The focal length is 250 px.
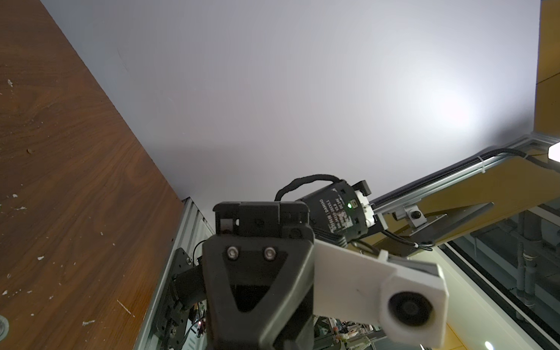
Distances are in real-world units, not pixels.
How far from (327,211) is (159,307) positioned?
0.324 m

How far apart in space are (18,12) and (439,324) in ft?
2.159

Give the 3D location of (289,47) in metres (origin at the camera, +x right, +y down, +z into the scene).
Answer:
(0.017, -0.252, 0.589)

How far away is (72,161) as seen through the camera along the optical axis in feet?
1.166

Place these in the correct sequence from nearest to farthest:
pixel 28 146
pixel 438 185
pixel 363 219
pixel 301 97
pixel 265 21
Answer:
pixel 363 219, pixel 28 146, pixel 265 21, pixel 301 97, pixel 438 185

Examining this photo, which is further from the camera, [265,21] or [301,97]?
[301,97]

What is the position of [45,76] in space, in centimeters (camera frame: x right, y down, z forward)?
(-37.6, -14.7, 38.7)

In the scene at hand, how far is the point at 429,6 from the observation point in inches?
23.69

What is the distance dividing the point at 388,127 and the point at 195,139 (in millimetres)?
480

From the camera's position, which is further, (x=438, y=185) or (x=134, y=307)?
(x=438, y=185)

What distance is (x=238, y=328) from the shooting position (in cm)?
8.3

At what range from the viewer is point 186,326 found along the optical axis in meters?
0.412

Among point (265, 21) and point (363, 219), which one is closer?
point (363, 219)

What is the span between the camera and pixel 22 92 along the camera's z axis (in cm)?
33.0

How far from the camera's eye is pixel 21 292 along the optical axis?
0.710 feet

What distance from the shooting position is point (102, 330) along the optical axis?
27.6 cm

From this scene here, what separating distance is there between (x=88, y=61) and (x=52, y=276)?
1.527 feet

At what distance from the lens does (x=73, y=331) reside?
24.4 cm

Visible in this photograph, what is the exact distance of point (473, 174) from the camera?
28.73 inches

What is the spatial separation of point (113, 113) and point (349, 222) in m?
0.528

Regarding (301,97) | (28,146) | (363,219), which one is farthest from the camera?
(301,97)

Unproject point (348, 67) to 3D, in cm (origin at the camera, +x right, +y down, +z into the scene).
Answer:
(14.9, -22.0, 62.1)

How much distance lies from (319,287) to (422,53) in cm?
63.7
